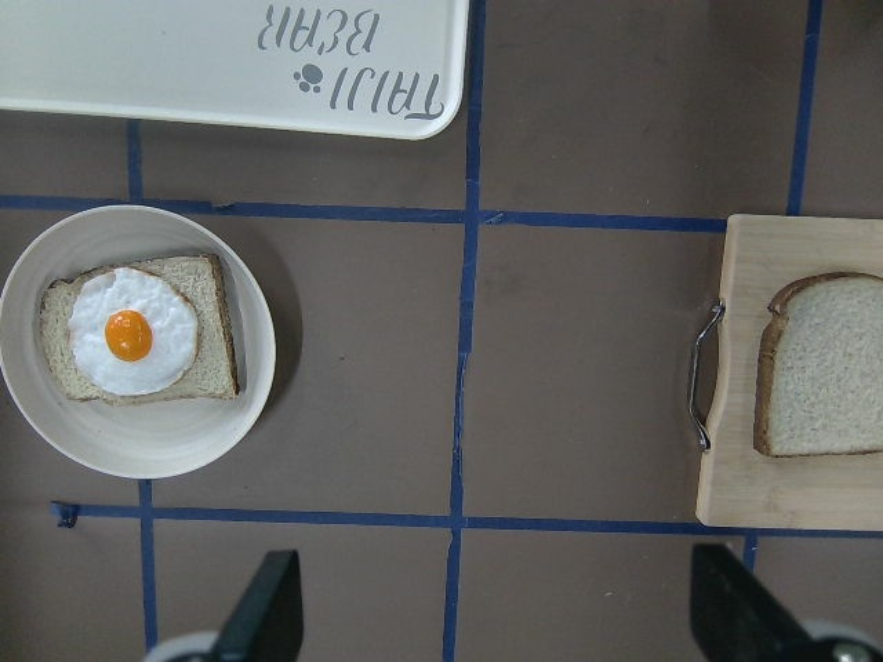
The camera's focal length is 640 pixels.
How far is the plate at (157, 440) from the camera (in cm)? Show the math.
Real size: about 19.9 cm
Edges: (137, 206), (137, 477)
Size in the image = 477 - 206 = 271 px
Distance from the camera = focal length * real size / size in the image = 640 * 19.9 / 271 = 47.0 cm
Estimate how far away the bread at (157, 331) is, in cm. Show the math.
Real size: about 13.9 cm
Edges: (42, 343), (229, 324)
Size in the image = sqrt((229 - 42)^2 + (343 - 324)^2) = 188 px
Distance from the camera = focal length * real size / size in the image = 640 * 13.9 / 188 = 47.3 cm
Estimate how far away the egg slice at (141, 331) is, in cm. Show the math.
Real size: about 9.3 cm
Edges: (69, 331), (196, 331)
Size in the image = 196 - 69 = 127 px
Distance from the camera = focal length * real size / size in the image = 640 * 9.3 / 127 = 46.9 cm
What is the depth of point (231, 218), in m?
0.470
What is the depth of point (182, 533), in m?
0.509
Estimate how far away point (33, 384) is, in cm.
47.1
